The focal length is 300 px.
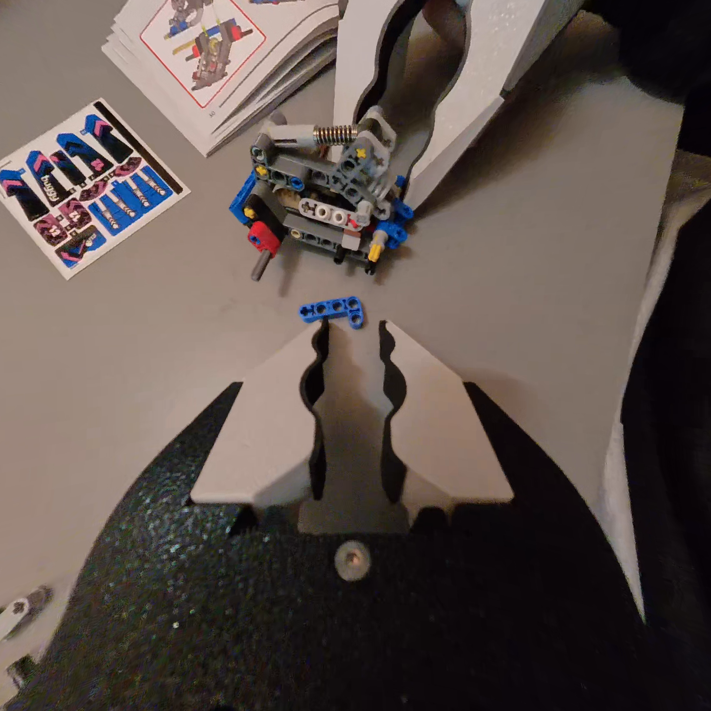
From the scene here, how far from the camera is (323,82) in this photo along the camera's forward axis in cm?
18.3

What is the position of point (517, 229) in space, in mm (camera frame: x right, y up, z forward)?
(92, 71, 168)

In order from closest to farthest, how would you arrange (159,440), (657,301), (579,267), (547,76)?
(159,440)
(579,267)
(547,76)
(657,301)

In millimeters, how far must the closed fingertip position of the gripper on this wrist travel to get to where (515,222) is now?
110

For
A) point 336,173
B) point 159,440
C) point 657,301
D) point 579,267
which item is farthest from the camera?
point 657,301

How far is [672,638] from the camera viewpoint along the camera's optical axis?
163 mm

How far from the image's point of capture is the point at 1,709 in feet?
0.374

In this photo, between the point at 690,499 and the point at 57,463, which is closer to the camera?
the point at 57,463

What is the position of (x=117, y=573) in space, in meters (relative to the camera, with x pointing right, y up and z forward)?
(-0.041, -0.038, 0.052)

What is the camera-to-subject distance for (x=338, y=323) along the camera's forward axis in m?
0.155

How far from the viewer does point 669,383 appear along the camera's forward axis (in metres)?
0.180

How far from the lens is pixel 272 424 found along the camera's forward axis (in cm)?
8.0

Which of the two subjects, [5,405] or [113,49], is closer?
[5,405]

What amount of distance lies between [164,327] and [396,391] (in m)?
0.126

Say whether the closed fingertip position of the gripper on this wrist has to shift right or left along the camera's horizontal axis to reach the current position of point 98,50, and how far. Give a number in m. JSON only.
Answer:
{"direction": "left", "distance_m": 0.158}

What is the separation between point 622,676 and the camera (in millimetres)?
39

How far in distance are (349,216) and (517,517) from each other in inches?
5.06

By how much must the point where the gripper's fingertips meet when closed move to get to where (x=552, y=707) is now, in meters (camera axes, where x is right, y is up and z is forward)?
(0.024, -0.058, -0.116)

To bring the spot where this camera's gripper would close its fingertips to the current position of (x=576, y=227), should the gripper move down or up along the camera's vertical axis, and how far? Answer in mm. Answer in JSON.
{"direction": "up", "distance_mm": 58}

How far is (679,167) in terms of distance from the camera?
0.794 feet

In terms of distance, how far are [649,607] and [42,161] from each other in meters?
0.430

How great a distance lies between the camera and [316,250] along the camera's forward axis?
0.163 meters

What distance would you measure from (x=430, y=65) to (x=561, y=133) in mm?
92

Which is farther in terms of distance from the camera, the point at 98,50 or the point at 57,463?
the point at 98,50

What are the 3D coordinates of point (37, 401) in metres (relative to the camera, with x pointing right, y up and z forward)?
(-0.153, -0.022, 0.144)

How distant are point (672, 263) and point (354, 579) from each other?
11.88 inches

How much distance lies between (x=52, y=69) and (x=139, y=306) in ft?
0.543
